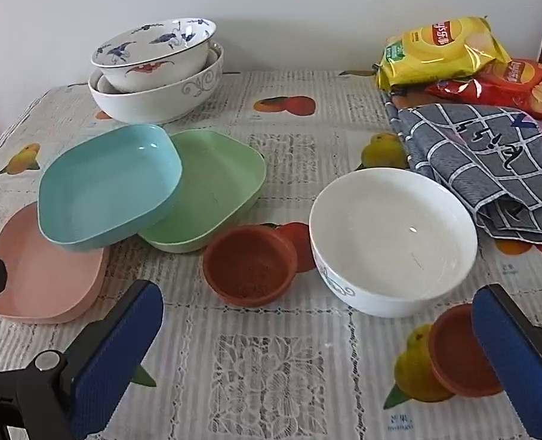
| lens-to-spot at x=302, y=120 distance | 17.8 inches |
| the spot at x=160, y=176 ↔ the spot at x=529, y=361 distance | 12.4 inches |
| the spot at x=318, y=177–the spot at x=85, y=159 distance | 9.8 inches |
